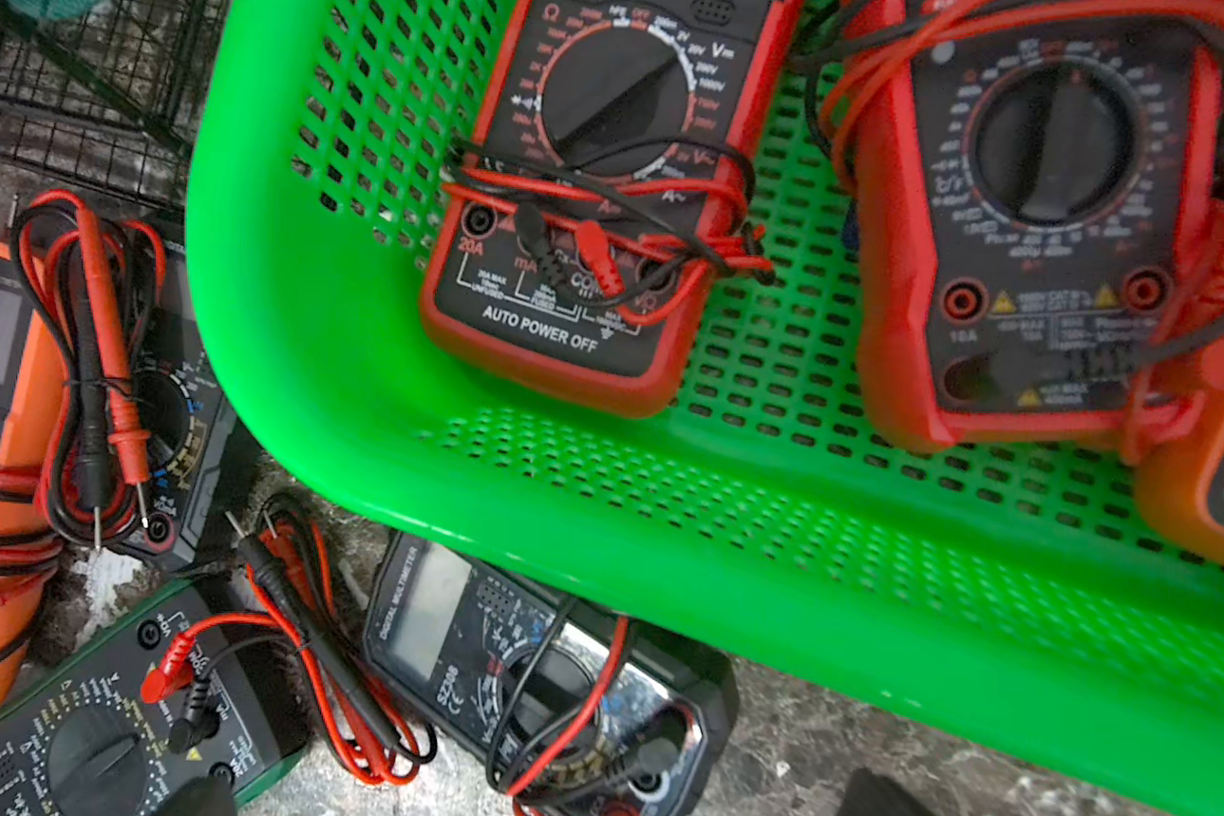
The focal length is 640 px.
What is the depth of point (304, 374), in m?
0.154
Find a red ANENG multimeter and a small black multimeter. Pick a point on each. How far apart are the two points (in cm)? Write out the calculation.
Red ANENG multimeter: pixel (646, 43), depth ~ 19.2 cm
Small black multimeter: pixel (456, 629), depth ~ 20.4 cm
Gap in the image plane ~ 17.7 cm
Depth gap = 20.4 - 19.2 = 1.2 cm
Total distance = sqrt(gap in the image plane**2 + depth gap**2) = sqrt(17.7**2 + 1.2**2) = 17.7 cm
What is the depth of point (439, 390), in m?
0.202
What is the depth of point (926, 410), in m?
0.163
